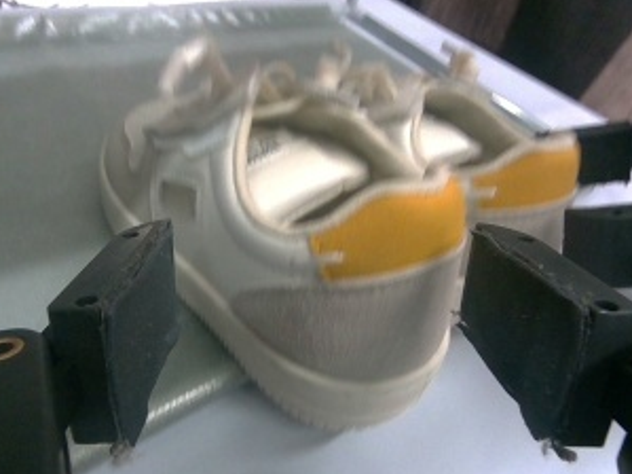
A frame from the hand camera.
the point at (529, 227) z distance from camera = 14.1 centimeters
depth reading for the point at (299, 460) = 13.6 centimeters
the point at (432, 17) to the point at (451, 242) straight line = 151.3 centimeters
